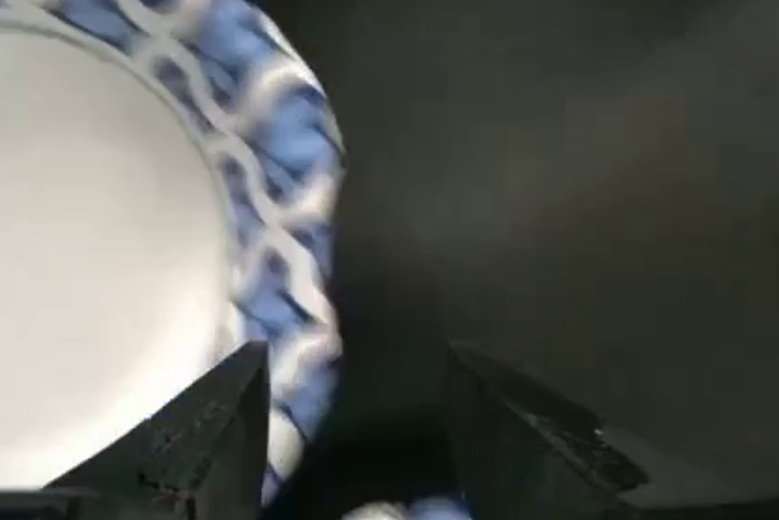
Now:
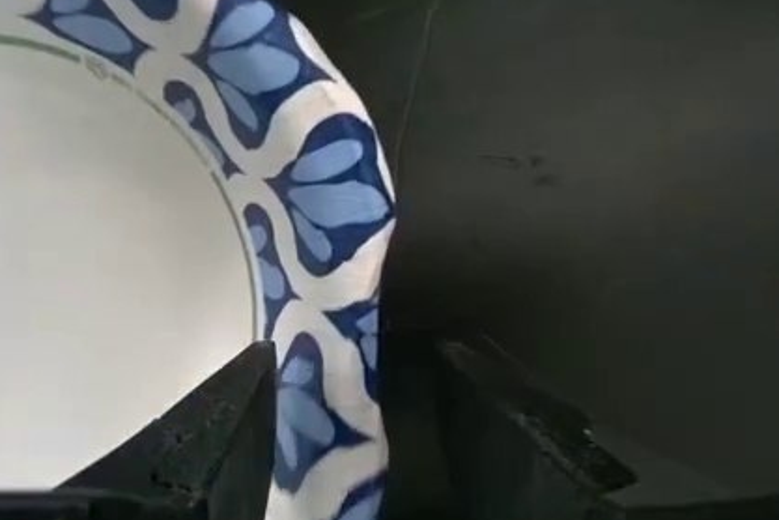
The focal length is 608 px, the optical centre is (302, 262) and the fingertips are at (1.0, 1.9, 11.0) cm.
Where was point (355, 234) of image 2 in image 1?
[313, 171]
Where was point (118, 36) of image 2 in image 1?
[121, 26]
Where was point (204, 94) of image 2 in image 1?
[191, 71]
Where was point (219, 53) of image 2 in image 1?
[207, 38]
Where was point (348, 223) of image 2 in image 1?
[308, 163]
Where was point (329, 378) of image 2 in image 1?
[295, 279]
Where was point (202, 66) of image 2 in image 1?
[191, 48]
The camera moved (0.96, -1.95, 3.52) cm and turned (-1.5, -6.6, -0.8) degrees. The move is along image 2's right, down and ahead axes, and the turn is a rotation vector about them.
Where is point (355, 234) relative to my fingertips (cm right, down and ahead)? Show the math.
Match in image 1: (313, 171)
Lens distortion: small
With the camera's turn undone = (313, 171) rotated by (1.5, 6.6, 0.8) degrees = (385, 154)
Shift in y = 154 − 234 = -80 px
Pixels from centre = 154 − 262 = -108 px
Depth = (focal length × move down − pixels from centre × move ahead) / shift = (608 × (-1.95) − (-108) × 3.52) / (-80) = (-1185.6 − (-380.16)) / (-80) = -805.44 / (-80) = 10.1 cm
Right of the camera = (x − centre x) × depth / focal length = (355 − 302) × 10.1 / 608 = 0.9 cm
Down from the camera = (y − centre y) × depth / focal length = (234 − 262) × 10.1 / 608 = -0.5 cm
From the fingertips = (right, down, depth) − fingertips = (0.9, -0.5, 10.1) − (1.0, 1.9, 11.0) = (-0.1, -2.4, -0.9) cm
Between the fingers? no
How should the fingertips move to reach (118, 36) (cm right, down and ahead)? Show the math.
Match in image 1: (121, 26)
Lens distortion: small
With the camera's turn undone = (121, 26) rotated by (1.5, 6.6, 0.8) degrees = (197, 12)
Shift in x = 197 − 118 = 79 px
Pixels from centre = 197 − 302 = -105 px
Depth = (focal length × move right − pixels from centre × move ahead) / shift = (608 × 0.96 − (-105) × 3.52) / 79 = (583.68 − (-369.6)) / 79 = 953.28 / 79 = 12.1 cm
Right of the camera = (x − centre x) × depth / focal length = (118 − 302) × 12.1 / 608 = -3.7 cm
Down from the camera = (y − centre y) × depth / focal length = (36 − 262) × 12.1 / 608 = -4.5 cm
From the fingertips = (right, down, depth) − fingertips = (-3.7, -4.5, 12.1) − (1.0, 1.9, 11.0) = (-4.7, -6.4, 1.1) cm
Between the fingers? no
